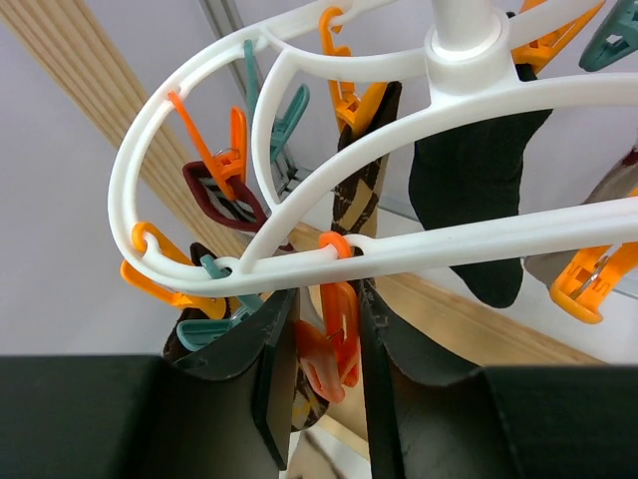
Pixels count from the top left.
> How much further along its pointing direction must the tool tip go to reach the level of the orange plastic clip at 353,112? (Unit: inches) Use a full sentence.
Measured along the approach axis, the fingertips are short of the orange plastic clip at 353,112 by 2.6 in.
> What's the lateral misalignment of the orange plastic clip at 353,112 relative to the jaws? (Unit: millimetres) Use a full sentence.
Lining my fingers up with the orange plastic clip at 353,112 takes a sideways move of 11 mm right.
